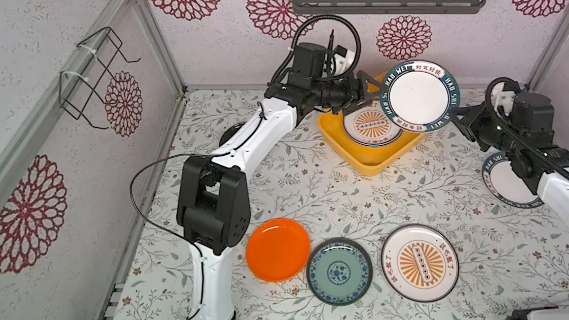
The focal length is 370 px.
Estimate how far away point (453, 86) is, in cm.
85.0
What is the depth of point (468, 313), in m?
0.80
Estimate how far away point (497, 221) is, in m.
0.94
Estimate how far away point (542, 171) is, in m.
0.58
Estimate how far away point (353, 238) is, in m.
0.91
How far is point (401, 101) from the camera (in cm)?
85.4
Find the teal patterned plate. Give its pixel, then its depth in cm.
(339, 270), 85.9 cm
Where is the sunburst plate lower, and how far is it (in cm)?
(418, 262), 87.0 cm
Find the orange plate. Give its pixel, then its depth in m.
(277, 250), 0.875 m
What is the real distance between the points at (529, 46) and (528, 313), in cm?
82.5
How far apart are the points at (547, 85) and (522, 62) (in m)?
0.12
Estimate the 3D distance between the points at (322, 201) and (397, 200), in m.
0.20
